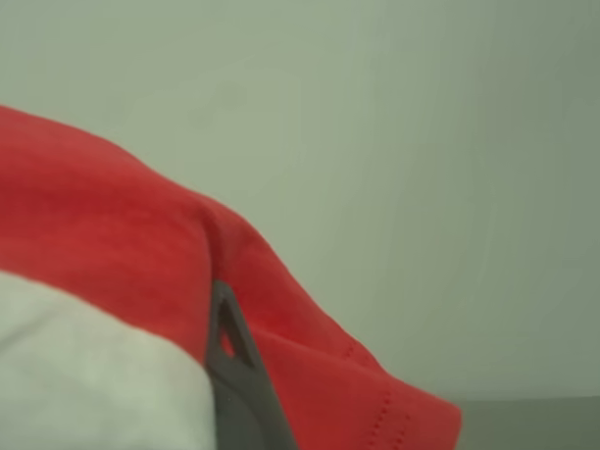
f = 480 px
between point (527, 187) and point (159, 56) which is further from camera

point (527, 187)

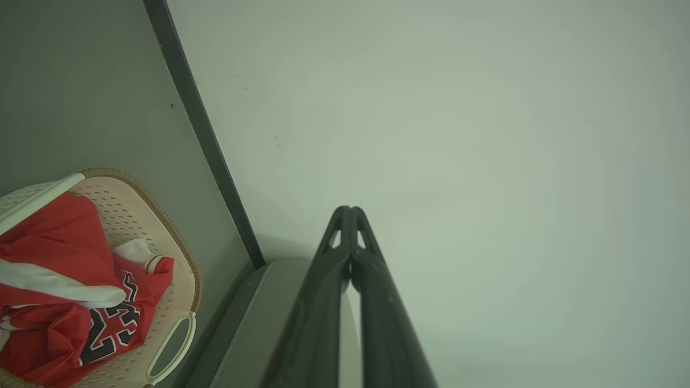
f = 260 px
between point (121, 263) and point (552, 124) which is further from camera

point (552, 124)

